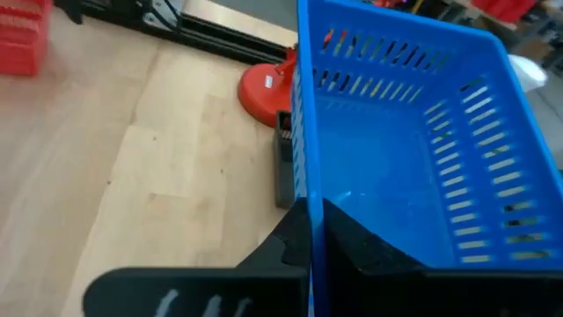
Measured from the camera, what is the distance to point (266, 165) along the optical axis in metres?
0.435

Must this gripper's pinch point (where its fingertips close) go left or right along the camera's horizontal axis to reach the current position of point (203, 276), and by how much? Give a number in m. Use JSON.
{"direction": "left", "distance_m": 0.020}

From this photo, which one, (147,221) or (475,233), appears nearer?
(475,233)

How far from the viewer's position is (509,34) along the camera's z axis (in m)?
2.621

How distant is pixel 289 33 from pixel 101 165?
0.505 m

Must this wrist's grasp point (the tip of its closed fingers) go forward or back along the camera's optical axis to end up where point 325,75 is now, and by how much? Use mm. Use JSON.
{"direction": "forward", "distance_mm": 60}

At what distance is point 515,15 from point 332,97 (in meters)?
2.911

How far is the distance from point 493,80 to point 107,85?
44.8 cm

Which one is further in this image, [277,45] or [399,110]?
[277,45]

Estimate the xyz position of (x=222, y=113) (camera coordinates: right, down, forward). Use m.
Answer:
(-0.098, -0.077, 0.460)

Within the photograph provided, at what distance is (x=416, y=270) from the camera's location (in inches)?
1.50

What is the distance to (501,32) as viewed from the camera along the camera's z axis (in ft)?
8.703

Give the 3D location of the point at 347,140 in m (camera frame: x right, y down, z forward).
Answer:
(0.039, -0.012, 0.171)

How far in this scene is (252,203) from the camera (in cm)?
38.9

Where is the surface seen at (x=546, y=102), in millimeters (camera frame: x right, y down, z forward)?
(3220, -716, 3463)

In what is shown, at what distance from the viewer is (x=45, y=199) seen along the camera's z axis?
0.296 metres

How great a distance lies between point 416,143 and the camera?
183 mm

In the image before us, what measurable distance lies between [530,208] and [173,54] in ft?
1.693

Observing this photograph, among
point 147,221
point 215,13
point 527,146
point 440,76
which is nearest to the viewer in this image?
point 527,146

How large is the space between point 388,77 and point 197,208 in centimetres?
27.3

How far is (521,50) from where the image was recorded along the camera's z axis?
9.127 ft

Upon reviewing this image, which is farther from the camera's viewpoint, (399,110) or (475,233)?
(399,110)

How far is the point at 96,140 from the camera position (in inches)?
13.91

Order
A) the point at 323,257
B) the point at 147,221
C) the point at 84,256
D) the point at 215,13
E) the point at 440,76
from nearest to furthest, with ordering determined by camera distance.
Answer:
the point at 323,257
the point at 440,76
the point at 84,256
the point at 147,221
the point at 215,13

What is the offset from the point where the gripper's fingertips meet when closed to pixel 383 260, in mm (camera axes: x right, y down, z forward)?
(11, 3, -49)

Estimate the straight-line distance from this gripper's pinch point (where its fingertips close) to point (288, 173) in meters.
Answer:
0.285

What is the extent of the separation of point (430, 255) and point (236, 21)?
23.37 inches
